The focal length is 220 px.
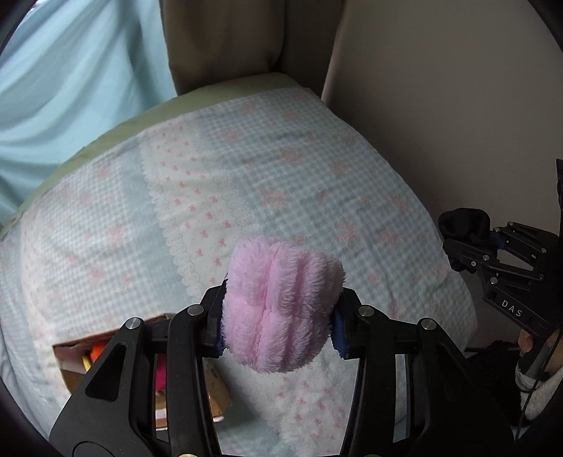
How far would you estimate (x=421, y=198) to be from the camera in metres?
0.620

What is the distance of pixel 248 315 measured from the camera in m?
0.076

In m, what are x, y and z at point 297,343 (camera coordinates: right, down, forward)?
(0.006, 0.051, 0.075)

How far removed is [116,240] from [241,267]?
1.448 ft

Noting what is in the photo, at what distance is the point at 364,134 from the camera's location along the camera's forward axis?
2.384 ft

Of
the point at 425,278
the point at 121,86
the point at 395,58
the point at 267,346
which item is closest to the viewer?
the point at 267,346

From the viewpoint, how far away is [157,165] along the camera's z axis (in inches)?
17.56

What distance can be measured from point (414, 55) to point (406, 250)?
0.520 m

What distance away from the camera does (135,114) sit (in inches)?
27.30

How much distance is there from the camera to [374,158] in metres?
0.502

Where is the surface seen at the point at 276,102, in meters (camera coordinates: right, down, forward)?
(-0.016, -0.325, 0.564)

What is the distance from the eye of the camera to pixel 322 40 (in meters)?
0.570

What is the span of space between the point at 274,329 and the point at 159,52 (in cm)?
90.1

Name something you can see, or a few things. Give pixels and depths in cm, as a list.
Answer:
- open cardboard box [215,387]: 23.6 cm

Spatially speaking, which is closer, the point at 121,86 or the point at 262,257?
the point at 262,257

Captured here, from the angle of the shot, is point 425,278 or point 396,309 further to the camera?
point 425,278

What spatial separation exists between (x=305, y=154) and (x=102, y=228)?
20.17 inches

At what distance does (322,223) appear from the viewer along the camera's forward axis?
426 millimetres
